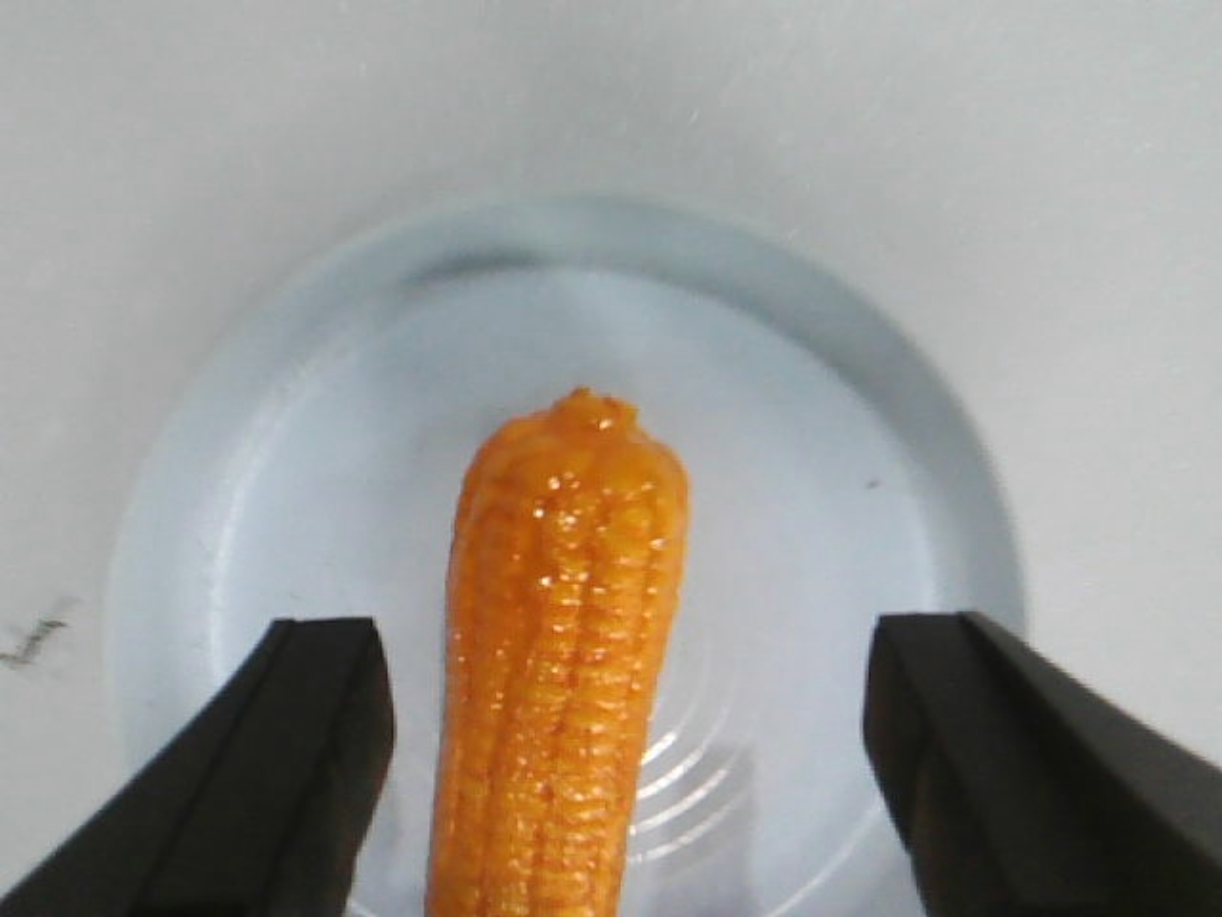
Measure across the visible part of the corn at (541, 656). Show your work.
Actual span ≈ 3.8 cm
Opposite edges: (448, 646), (659, 669)
Span in the image = √((659 − 448)² + (669 − 646)²) = 212 px
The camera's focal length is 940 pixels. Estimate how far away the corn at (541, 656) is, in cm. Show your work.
Distance = focal length × actual span / span in the image = 940 × 3.8 / 212 = 16.8 cm
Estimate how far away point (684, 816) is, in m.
0.210
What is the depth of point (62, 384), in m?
0.200
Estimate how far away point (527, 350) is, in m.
0.197
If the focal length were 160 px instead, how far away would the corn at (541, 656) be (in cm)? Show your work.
Distance = focal length × actual span / span in the image = 160 × 3.8 / 212 = 2.9 cm
